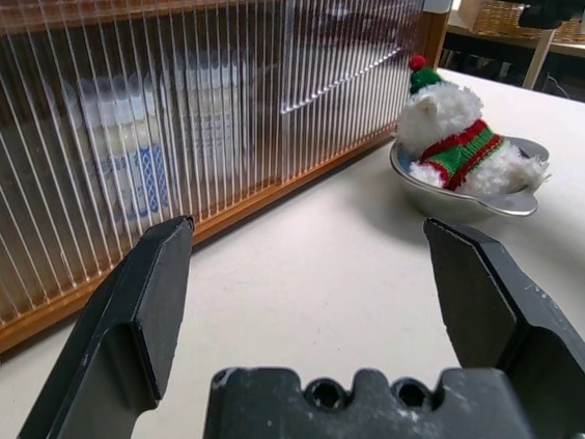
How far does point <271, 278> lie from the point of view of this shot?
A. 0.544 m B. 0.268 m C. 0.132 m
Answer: B. 0.268 m
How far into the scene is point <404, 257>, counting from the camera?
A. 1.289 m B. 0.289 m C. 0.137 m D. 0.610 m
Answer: B. 0.289 m
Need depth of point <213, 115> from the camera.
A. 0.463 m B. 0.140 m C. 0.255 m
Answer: C. 0.255 m
